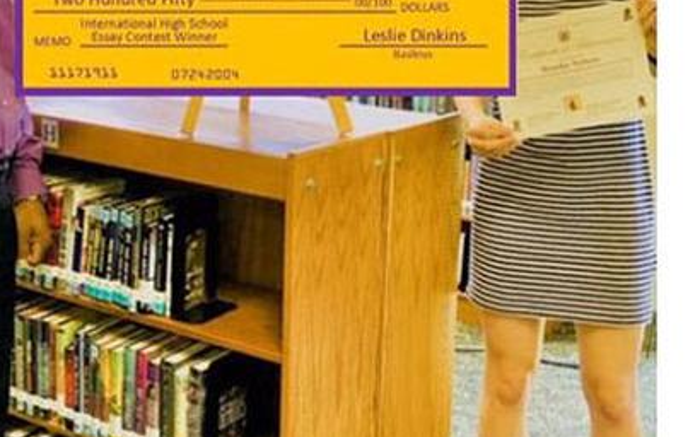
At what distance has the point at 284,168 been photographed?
1.82 metres

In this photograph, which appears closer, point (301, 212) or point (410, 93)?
point (410, 93)

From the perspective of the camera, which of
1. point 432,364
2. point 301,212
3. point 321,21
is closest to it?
point 321,21

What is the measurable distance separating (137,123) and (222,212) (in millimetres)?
310

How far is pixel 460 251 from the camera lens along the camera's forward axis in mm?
2264

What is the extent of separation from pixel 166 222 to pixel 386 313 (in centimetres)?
37

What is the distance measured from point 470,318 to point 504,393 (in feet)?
1.97

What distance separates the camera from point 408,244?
2.12m

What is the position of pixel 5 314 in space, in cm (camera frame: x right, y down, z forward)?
(-52, 15, 197)

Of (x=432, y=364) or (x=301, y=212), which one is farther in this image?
(x=432, y=364)

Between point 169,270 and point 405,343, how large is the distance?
1.34 ft

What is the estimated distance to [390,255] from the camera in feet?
6.80

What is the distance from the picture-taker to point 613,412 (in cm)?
212

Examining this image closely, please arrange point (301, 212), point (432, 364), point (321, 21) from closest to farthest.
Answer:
1. point (321, 21)
2. point (301, 212)
3. point (432, 364)

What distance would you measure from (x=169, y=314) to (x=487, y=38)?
779 mm

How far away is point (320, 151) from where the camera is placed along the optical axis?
6.09 ft

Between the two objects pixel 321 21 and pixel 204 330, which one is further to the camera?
pixel 204 330

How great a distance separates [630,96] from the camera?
5.27 ft

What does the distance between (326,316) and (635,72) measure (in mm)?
601

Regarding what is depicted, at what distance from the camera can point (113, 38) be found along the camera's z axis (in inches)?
55.8

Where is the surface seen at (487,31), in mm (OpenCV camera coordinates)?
(147, -202, 1462)

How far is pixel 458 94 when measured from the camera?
1.48m

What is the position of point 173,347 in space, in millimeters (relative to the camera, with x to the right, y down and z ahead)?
(-278, 204, 2081)
